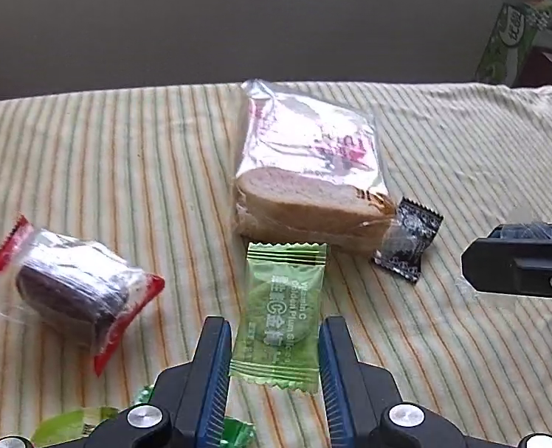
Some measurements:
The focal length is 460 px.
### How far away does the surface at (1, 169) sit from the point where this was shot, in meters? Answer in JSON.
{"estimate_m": 0.240}

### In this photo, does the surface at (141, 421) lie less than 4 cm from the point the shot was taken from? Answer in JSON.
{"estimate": false}

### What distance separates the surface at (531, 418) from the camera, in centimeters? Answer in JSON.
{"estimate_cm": 18.0}

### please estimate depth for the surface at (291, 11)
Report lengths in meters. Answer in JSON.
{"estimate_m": 0.719}

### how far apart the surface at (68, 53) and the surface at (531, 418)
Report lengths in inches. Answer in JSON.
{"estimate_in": 29.9}

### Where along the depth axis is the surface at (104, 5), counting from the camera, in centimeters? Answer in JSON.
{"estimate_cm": 61.5}

